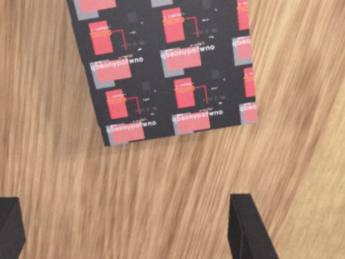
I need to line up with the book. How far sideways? Right 0.5 inches
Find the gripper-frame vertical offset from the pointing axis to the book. Up 0.6 inches
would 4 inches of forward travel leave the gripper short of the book Yes
